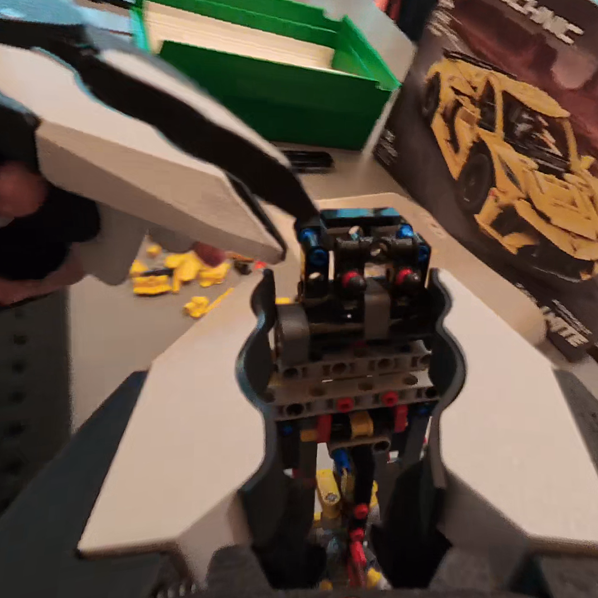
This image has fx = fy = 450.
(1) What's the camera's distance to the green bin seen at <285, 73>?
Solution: I'd estimate 52 cm.
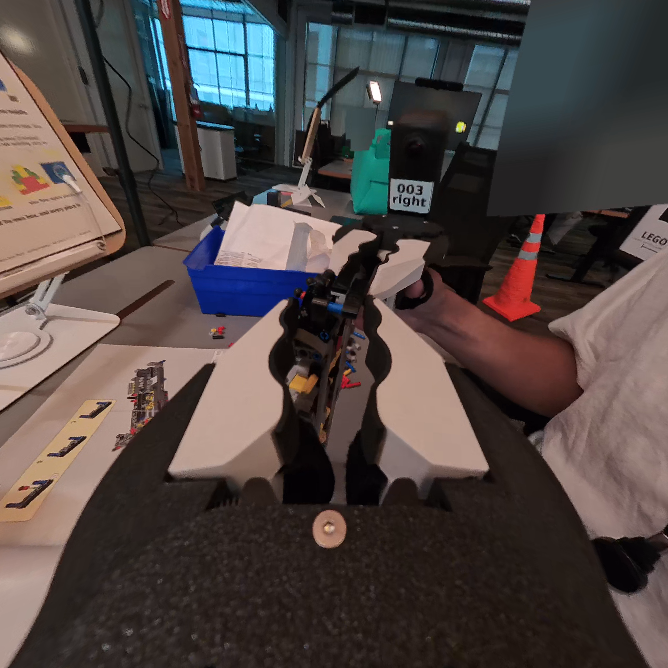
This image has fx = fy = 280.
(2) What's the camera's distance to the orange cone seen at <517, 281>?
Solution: I'd estimate 200 cm.
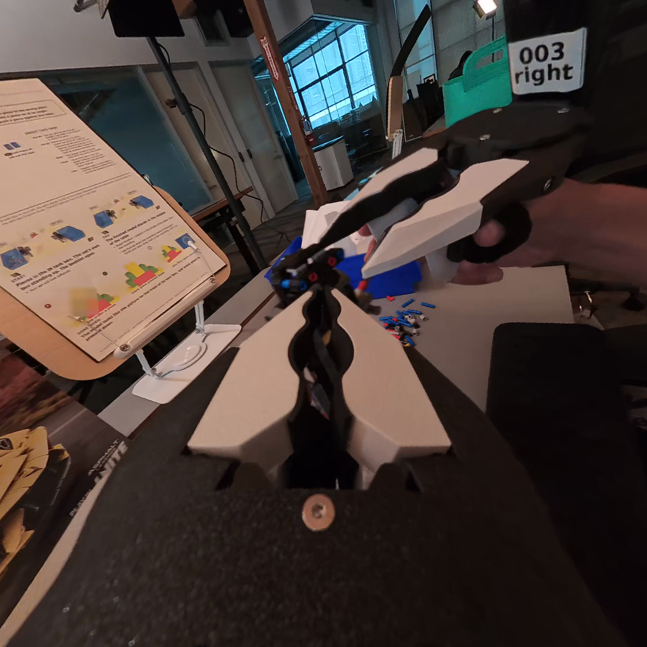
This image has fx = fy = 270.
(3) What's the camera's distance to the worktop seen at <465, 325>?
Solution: I'd estimate 39 cm.
